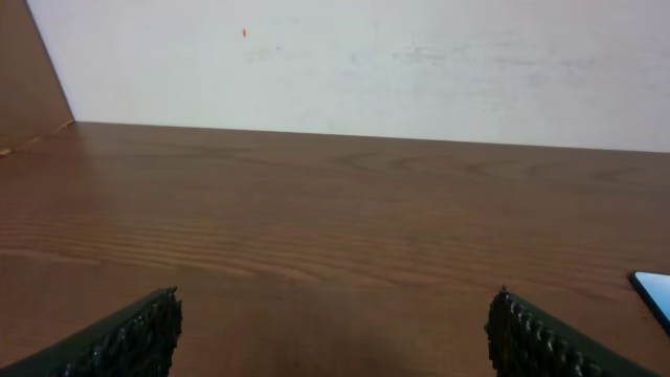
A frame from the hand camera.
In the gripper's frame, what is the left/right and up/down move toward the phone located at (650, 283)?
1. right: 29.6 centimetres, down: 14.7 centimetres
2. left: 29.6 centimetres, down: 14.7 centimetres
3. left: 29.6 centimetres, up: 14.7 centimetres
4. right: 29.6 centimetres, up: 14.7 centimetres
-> 1. right: 29.6 centimetres, down: 14.7 centimetres
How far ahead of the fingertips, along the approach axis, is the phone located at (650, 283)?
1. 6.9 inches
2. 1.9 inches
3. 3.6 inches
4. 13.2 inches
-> 1. 6.9 inches
